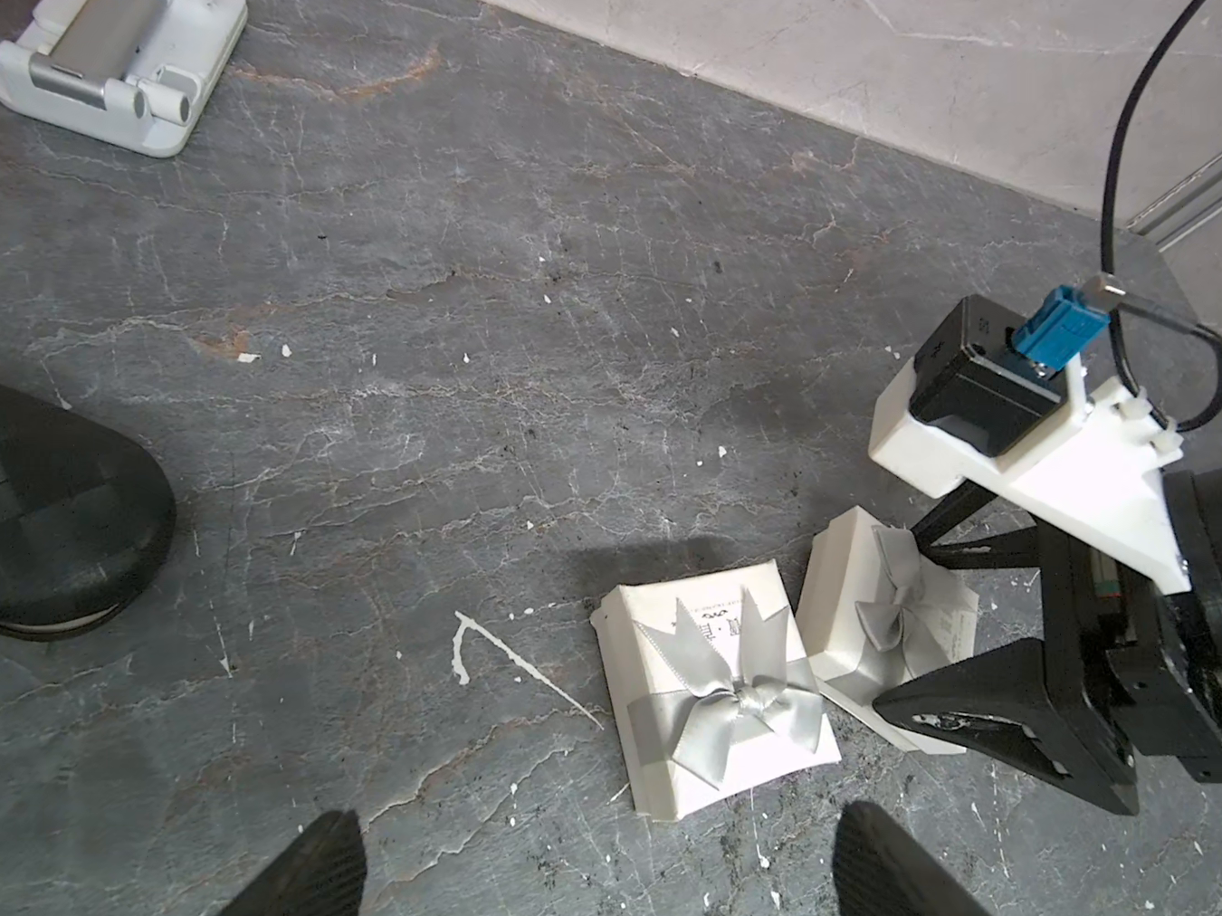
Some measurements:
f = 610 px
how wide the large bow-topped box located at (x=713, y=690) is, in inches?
3.0
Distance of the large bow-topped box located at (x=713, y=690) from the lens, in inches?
8.4
